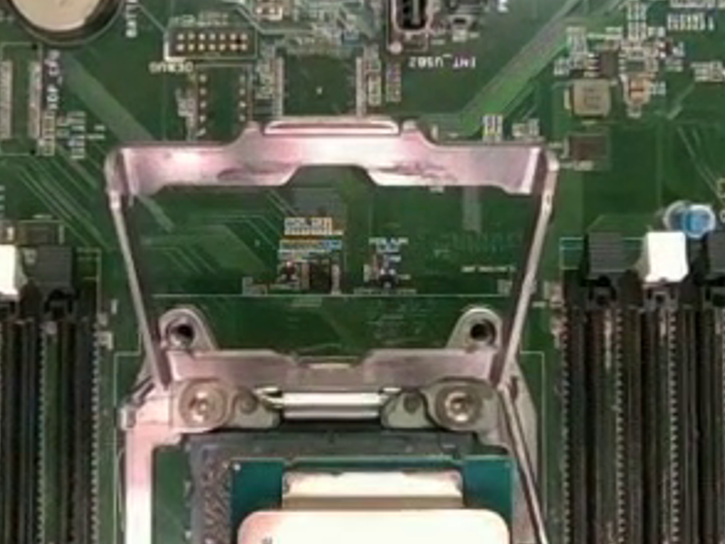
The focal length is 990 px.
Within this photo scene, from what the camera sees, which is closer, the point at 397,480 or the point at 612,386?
the point at 397,480

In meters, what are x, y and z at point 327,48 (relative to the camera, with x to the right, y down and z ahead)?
(-0.007, -0.043, 0.184)

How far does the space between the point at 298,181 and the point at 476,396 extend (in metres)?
0.051

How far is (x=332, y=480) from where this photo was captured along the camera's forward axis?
0.159 m

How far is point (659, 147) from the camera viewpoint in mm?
187

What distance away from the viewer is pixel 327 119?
7.23 inches

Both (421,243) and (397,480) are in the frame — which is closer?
(397,480)

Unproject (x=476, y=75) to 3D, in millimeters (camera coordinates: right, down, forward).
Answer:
(21, -37, 185)

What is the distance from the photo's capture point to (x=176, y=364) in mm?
179

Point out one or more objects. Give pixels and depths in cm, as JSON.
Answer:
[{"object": "open motherboard socket", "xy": [327, 448], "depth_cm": 16.4}]

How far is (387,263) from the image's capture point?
0.185 meters

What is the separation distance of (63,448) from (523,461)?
0.084 m

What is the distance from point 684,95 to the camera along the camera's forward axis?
18.7 centimetres

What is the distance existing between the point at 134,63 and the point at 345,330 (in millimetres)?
64

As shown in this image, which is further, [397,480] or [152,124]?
[152,124]

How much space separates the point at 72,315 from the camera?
18.0 centimetres

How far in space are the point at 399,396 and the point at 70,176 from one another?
74mm

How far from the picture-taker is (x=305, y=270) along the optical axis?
185 millimetres
